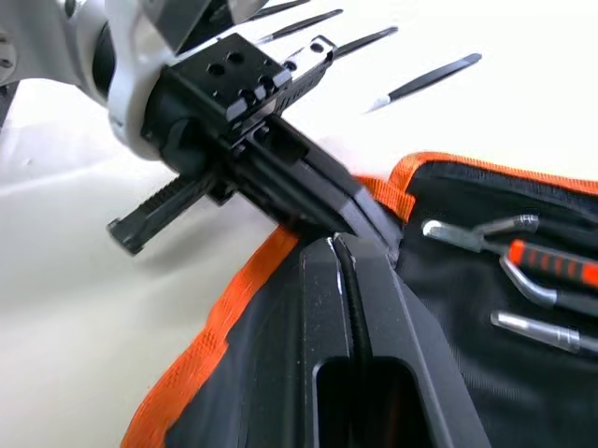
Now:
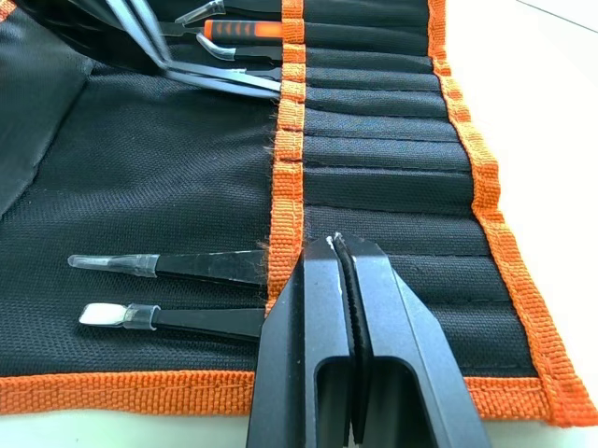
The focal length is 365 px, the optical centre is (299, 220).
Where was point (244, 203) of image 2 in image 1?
out of view
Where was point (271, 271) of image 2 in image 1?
out of view
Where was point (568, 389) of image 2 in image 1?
out of view
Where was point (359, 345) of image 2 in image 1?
on the gripper
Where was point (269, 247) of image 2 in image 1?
out of view
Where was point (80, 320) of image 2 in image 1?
out of view
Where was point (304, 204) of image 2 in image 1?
out of view
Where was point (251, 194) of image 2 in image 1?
out of view
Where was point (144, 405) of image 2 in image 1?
out of view
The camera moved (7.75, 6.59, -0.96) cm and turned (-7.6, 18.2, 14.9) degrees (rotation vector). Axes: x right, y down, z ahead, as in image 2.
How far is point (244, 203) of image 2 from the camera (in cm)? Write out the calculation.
Same point in image 1: out of view, so can't triangulate
Depth by eye ≈ 11.4 cm
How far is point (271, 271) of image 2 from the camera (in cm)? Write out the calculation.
Same point in image 1: out of view, so can't triangulate
Depth by eye ≈ 10.0 cm
